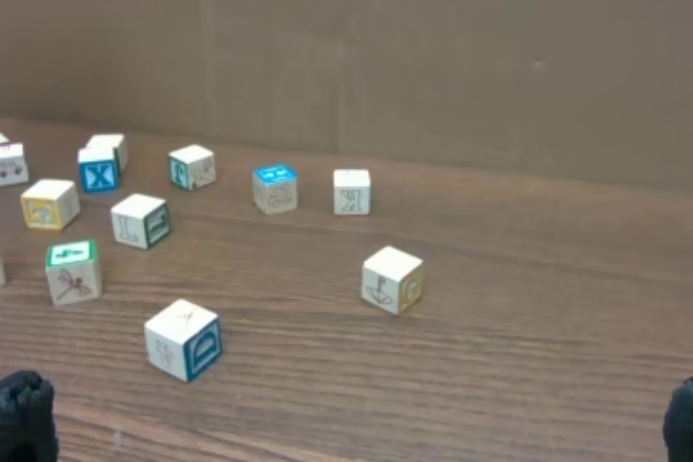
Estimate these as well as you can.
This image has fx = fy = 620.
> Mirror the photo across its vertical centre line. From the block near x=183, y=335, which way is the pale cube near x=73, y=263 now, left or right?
right
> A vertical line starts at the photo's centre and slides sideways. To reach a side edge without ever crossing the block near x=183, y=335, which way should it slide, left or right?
right
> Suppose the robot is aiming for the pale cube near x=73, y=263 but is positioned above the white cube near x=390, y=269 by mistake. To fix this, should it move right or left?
left
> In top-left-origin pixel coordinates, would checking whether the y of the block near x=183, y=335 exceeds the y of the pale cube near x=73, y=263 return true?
yes
